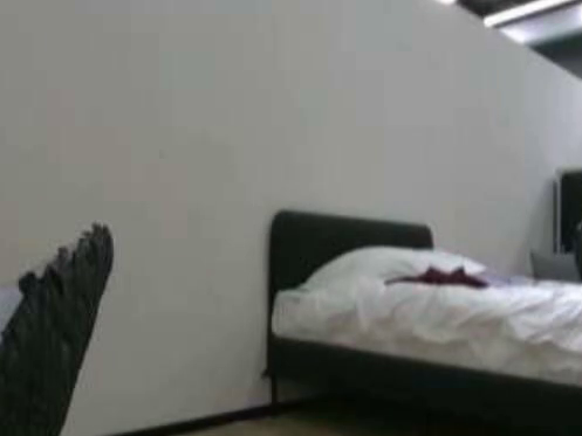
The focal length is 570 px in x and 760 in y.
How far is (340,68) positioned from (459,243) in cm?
149.8

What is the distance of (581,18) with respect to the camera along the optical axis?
7718 millimetres

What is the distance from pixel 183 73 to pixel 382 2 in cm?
155.9

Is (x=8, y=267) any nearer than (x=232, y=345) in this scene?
Yes

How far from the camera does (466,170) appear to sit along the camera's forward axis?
432.0 centimetres

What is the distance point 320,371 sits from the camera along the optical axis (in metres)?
2.771

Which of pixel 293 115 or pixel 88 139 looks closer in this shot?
pixel 88 139

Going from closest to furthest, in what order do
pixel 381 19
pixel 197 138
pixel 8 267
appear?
pixel 8 267
pixel 197 138
pixel 381 19

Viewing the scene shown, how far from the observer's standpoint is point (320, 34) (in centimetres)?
334.4

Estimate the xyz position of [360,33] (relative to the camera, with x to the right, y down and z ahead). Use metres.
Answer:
(0.431, -0.857, 3.562)

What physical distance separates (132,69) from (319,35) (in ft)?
3.914

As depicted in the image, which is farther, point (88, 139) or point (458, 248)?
point (458, 248)

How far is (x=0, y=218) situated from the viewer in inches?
86.03

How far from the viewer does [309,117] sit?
326.4 cm

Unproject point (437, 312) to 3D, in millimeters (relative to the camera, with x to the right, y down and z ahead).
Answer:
(585, 284, 2255)

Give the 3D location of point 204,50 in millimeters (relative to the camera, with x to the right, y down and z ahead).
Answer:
(-419, -610, 2813)

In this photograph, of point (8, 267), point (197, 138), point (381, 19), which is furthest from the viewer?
point (381, 19)

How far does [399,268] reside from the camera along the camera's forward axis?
293.4 cm

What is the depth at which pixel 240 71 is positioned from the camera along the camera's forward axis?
2954 mm

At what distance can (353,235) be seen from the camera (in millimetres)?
3433

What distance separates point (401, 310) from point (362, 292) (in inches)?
10.16

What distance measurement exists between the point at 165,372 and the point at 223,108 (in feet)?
3.305

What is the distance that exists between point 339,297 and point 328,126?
3.111 ft
